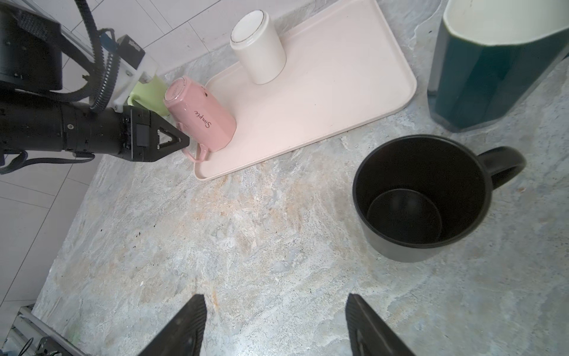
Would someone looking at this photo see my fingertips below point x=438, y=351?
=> no
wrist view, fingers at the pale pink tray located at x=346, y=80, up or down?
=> up
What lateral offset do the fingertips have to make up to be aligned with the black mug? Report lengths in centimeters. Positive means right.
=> +14.7
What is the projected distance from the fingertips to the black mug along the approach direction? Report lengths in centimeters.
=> 11.9
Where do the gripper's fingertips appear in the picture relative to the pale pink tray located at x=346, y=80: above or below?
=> below
